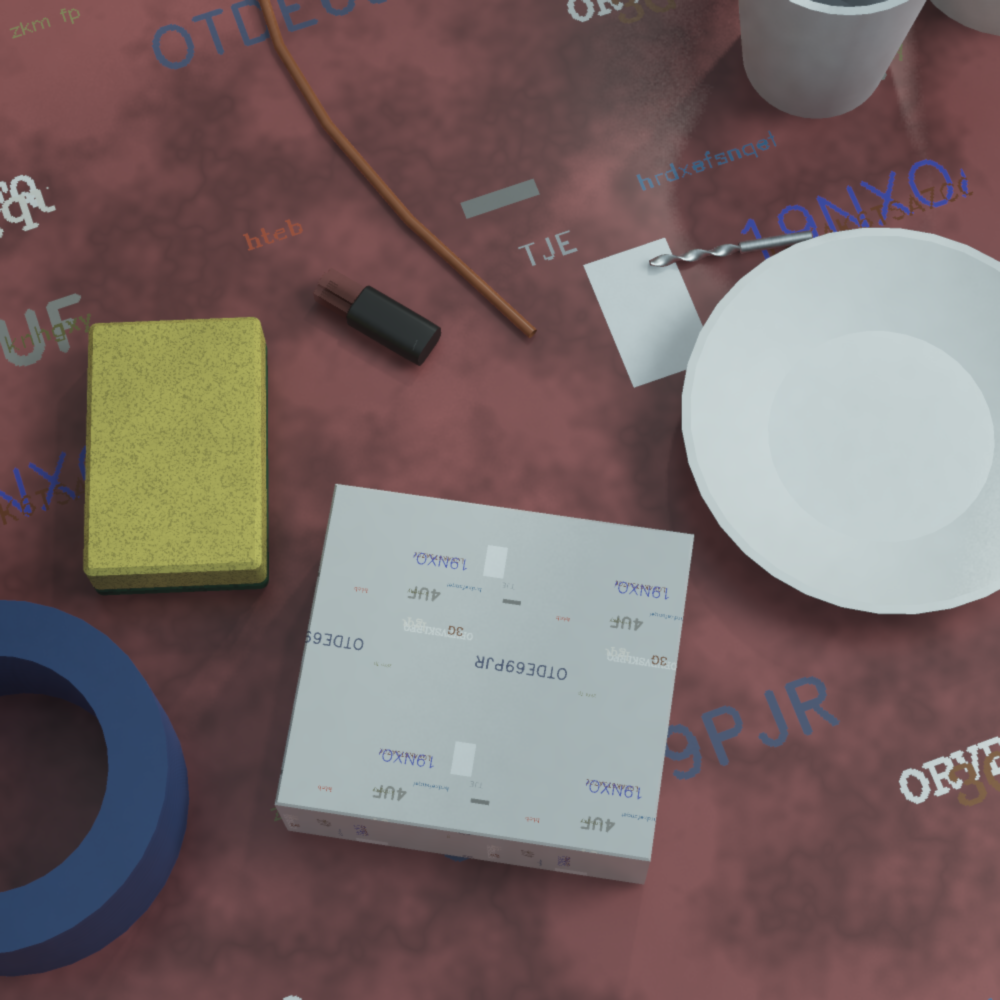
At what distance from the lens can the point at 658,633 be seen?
0.74 meters

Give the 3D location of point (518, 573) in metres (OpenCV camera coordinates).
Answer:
(0.006, 0.024, 0.751)

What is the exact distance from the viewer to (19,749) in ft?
2.55

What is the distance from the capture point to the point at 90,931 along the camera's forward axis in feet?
2.39

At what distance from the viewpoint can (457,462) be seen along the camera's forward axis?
81.0cm

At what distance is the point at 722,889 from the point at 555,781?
2.94 inches

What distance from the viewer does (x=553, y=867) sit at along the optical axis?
0.76 meters

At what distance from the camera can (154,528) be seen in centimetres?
77.6

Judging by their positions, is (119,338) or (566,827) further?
(119,338)

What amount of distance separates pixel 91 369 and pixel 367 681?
0.15m

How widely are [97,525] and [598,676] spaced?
0.18 m

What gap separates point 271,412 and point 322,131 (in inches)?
4.39

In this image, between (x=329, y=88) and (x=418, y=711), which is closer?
(x=418, y=711)

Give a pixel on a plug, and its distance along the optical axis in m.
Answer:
[378, 316], 0.816 m

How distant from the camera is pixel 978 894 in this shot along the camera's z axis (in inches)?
29.85

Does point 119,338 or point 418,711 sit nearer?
point 418,711

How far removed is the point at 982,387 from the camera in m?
0.81

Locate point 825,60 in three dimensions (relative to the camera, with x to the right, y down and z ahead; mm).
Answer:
(112, -151, 800)
